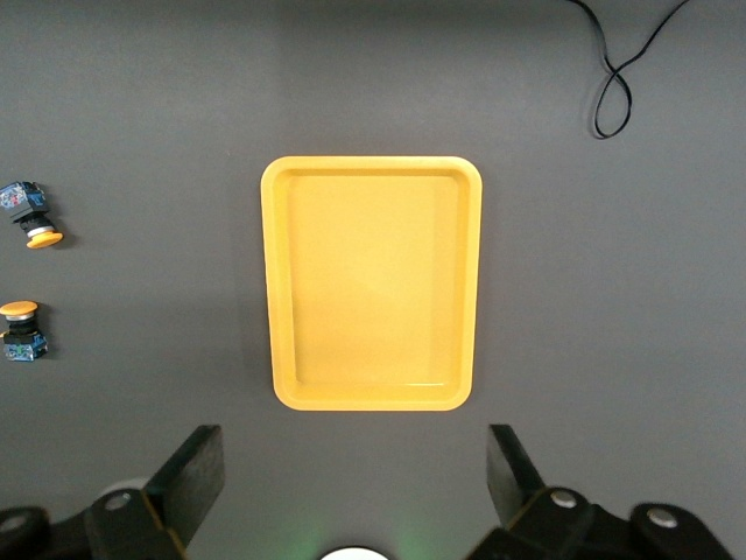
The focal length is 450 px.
**need width of the yellow tray
1. 55.8 centimetres 2. 26.3 centimetres**
2

**From where this photo was taken, how far away is the yellow tray?
1. 30.1 centimetres 2. 15.6 centimetres 3. 111.9 centimetres 4. 58.1 centimetres**
4

**I want to know how far the yellow-orange cap at column 48, row 238 is from the camera.
1. 84.2 centimetres 2. 56.6 centimetres 3. 38.0 centimetres**
2

**Measure how far the yellow-orange cap at column 48, row 238 and the yellow tray at column 371, row 238 are from each other.
1. 40.9 centimetres 2. 82.0 centimetres**
1

